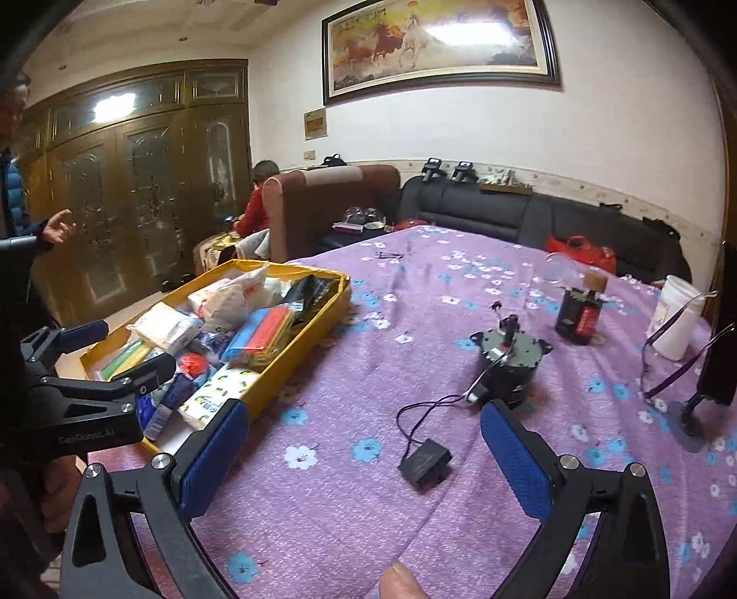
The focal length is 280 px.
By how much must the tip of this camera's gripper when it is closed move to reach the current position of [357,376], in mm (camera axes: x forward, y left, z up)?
(145, 8, -21)

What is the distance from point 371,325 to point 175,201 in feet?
10.485

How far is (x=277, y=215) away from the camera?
1.388 m

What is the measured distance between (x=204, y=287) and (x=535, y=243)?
1415 millimetres

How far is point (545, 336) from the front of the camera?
0.309 m

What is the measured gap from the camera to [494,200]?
4.378 ft

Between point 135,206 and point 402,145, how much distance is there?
2.659 metres

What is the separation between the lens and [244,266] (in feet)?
1.464

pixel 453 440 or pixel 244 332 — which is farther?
pixel 244 332

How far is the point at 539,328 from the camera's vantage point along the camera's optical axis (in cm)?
32.4

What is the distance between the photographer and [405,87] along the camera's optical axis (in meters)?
1.522

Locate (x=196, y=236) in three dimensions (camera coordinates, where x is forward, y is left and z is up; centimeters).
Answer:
(279.2, 195.6, 94.8)

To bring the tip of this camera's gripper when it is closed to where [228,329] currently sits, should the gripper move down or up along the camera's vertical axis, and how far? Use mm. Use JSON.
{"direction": "up", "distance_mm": 24}

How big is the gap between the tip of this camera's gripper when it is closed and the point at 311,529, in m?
0.107

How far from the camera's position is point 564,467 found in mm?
55

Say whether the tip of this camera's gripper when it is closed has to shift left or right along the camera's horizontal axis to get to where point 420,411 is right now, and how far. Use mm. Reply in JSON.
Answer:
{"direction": "right", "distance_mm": 48}

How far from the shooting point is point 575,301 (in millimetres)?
278

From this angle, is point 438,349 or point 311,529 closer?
point 311,529

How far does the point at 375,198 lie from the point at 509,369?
1.788m

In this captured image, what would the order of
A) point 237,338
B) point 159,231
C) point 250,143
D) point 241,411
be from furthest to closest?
point 250,143, point 159,231, point 237,338, point 241,411

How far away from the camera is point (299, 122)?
2.294 m

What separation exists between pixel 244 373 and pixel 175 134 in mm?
3319

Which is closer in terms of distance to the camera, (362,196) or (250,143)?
(362,196)

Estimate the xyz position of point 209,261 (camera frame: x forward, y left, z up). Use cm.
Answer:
(224.0, 139.0, 50.6)

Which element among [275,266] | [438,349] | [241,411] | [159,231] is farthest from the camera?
[159,231]

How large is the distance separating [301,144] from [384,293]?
2.705 m

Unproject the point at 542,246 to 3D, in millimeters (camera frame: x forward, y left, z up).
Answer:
(1172, -886, 353)
